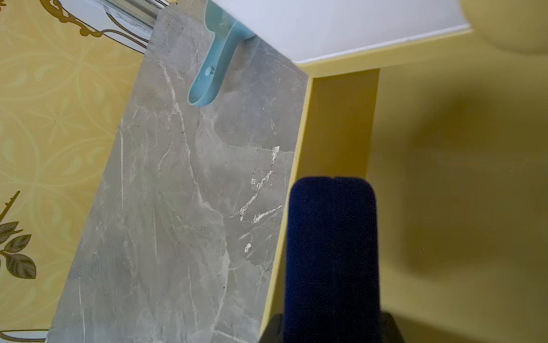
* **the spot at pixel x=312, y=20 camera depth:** 9.6cm
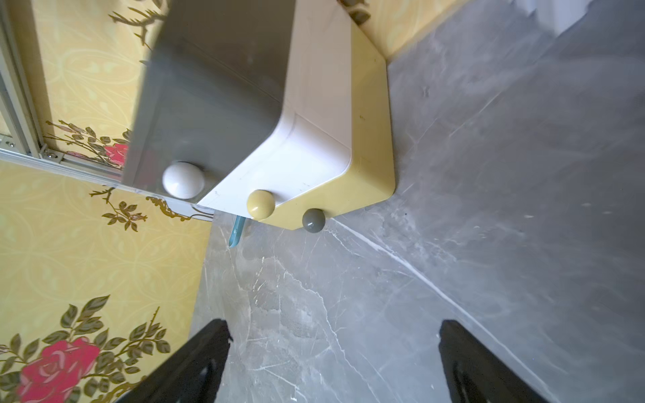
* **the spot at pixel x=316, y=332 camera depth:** 28.0cm
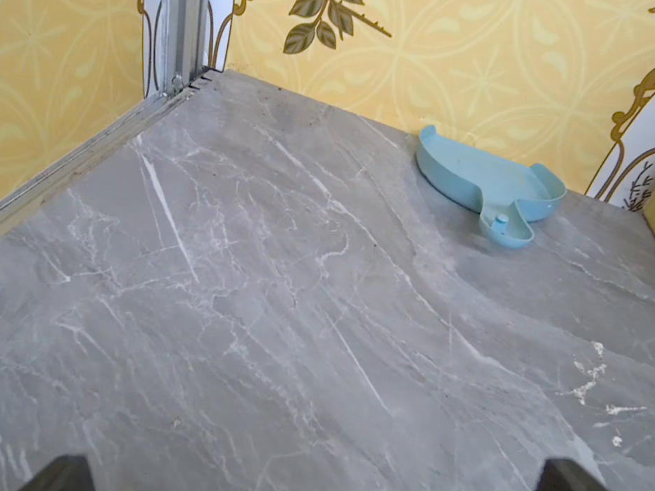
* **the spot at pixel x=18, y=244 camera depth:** 26.7cm
